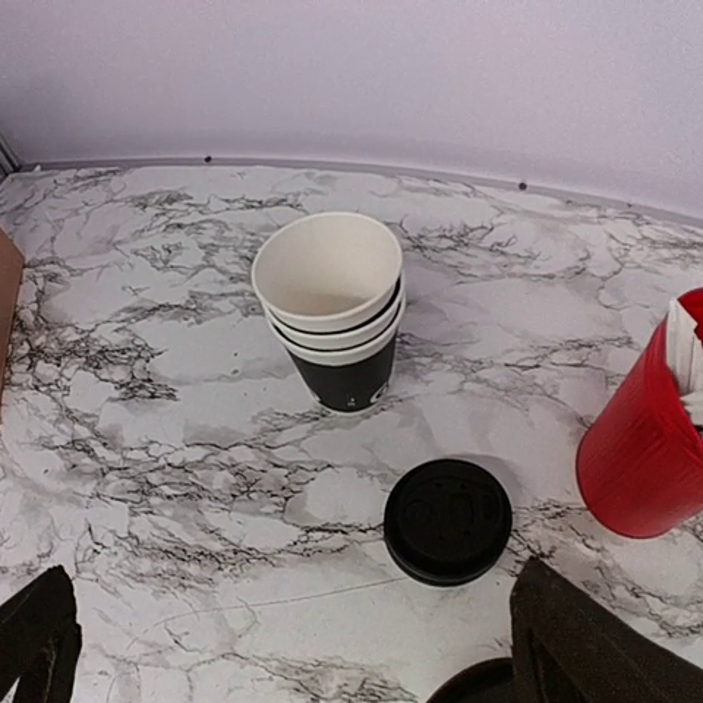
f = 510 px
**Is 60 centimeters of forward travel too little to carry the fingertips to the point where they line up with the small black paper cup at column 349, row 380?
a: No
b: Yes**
a: No

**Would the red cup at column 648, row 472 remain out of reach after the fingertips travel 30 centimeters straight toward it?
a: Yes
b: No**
b: No

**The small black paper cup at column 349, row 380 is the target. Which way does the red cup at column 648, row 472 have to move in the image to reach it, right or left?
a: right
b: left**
b: left

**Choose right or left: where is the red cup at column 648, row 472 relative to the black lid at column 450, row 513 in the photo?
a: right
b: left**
a: right

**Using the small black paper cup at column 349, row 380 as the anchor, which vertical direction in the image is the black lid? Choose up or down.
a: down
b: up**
a: down

